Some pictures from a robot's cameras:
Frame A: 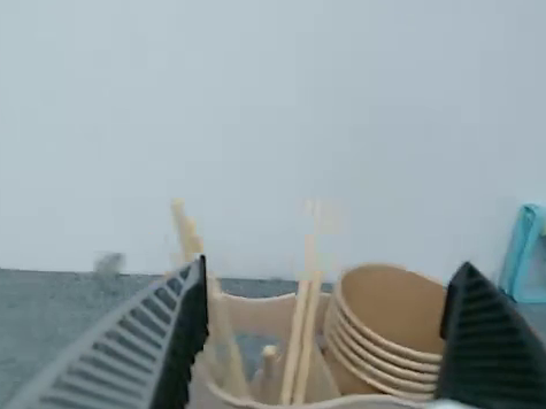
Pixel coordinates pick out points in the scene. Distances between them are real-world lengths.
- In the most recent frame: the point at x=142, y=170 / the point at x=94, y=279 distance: 11.0cm
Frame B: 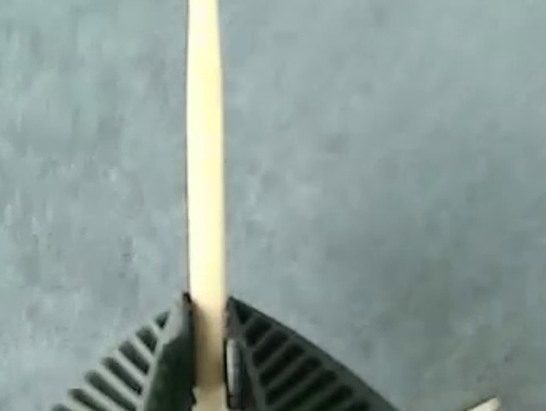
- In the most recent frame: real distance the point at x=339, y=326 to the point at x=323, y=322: 0.6cm
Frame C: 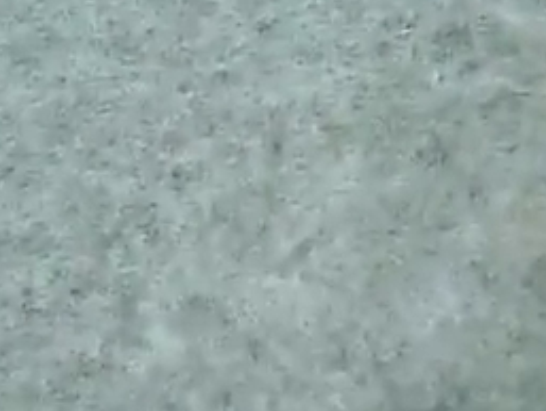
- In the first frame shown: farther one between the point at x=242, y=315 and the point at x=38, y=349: the point at x=38, y=349
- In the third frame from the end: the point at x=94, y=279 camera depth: 48.1cm
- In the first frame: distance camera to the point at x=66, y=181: 47.2cm
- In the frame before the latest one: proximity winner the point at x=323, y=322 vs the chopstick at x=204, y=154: the chopstick at x=204, y=154
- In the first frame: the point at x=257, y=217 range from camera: 54.0cm
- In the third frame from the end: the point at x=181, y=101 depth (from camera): 45.9cm
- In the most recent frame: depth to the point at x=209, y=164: 22.1cm
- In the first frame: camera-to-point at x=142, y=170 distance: 48.4cm
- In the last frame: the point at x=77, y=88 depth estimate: 23.8cm
